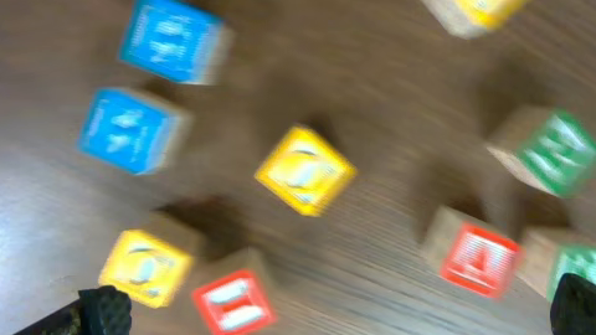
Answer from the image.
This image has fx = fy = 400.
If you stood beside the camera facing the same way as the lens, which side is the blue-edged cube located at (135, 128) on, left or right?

left

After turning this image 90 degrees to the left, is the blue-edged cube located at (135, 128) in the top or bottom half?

bottom

